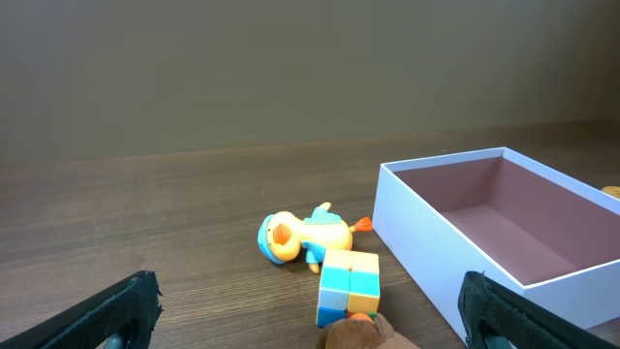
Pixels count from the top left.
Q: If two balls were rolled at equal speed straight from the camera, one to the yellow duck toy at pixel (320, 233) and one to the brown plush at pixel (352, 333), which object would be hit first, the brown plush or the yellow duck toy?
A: the brown plush
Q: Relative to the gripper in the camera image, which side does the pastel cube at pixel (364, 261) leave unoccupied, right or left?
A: left
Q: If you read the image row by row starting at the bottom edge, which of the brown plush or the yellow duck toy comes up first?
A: the brown plush
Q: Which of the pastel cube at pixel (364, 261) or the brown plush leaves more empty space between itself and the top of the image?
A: the brown plush
